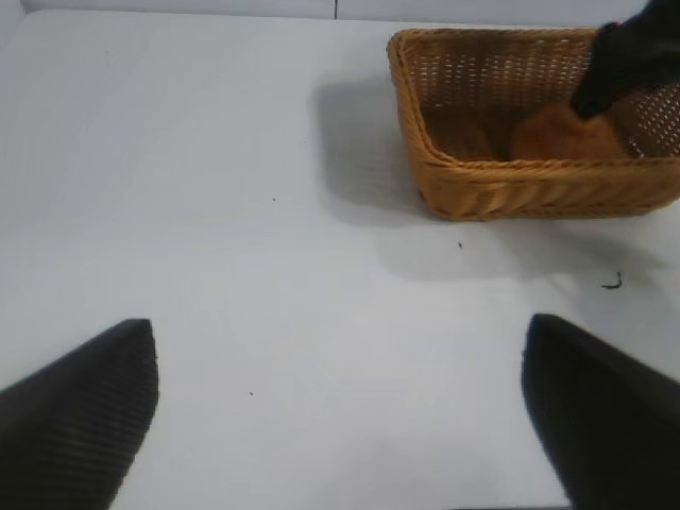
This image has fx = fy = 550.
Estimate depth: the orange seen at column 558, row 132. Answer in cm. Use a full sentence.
The orange seen at column 558, row 132 sits 49.7 centimetres from the camera.

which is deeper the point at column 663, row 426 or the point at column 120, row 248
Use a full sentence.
As for the point at column 663, row 426 and the point at column 120, row 248, the farther away is the point at column 120, row 248.

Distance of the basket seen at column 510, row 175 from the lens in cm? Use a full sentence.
The distance from the camera to the basket seen at column 510, row 175 is 40.7 centimetres.

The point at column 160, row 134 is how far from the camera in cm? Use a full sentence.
From the viewpoint of this photo, the point at column 160, row 134 is 52.8 centimetres away.

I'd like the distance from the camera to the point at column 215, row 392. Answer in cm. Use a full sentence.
The distance from the camera to the point at column 215, row 392 is 37.1 centimetres.

